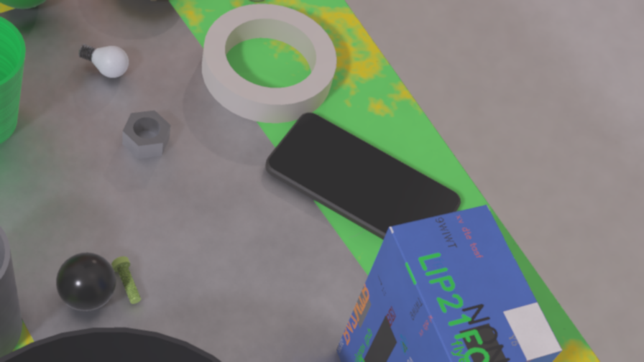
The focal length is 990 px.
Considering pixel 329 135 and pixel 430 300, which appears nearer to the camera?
pixel 430 300

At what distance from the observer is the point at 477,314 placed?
539 mm

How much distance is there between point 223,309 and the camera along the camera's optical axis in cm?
70.0

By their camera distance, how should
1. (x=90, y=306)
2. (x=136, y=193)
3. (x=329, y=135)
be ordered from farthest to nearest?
(x=329, y=135), (x=136, y=193), (x=90, y=306)

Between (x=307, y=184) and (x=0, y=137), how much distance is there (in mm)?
233

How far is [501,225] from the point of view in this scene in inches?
30.87

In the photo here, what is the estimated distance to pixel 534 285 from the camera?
757 mm

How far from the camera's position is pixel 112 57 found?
0.78 metres

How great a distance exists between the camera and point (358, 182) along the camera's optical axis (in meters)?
0.77

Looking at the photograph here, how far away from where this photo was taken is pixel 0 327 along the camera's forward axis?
0.62 metres

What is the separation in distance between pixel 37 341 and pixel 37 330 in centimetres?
13.1

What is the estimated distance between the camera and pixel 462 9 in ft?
7.45

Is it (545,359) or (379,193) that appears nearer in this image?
(545,359)

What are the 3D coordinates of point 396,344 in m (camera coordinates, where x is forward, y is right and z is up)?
(0.587, 0.044, -0.097)

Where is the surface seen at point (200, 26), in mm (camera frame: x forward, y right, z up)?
(849, -104, 133)

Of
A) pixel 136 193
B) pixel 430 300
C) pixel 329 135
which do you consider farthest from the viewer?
pixel 329 135

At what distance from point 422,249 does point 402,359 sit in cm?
7.2

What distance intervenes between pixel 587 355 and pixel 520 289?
20.8 cm

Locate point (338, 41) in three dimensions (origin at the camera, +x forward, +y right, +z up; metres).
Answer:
(0.867, 0.014, 0.123)

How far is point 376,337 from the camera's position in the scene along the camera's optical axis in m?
0.61

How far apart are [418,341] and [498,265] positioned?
0.06 m

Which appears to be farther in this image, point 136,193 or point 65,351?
point 136,193

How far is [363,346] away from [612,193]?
1509 mm
